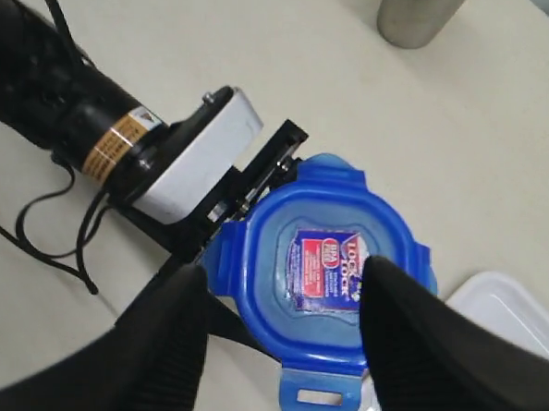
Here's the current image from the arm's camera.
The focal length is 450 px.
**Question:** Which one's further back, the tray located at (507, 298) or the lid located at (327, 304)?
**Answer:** tray

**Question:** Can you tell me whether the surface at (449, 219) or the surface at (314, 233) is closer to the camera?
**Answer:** surface at (314, 233)

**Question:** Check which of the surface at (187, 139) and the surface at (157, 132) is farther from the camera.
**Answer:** surface at (157, 132)

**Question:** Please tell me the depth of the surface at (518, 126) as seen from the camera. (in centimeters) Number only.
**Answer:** 44.1

